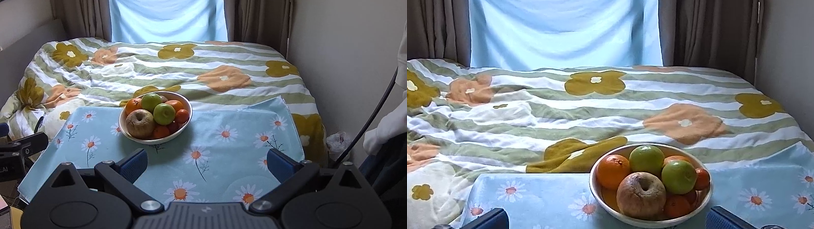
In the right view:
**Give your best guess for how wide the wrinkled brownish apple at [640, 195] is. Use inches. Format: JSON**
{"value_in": 2.8}

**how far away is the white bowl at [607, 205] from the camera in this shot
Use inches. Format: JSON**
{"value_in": 17.2}

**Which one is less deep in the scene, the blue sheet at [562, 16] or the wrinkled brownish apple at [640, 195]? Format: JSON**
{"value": "wrinkled brownish apple"}

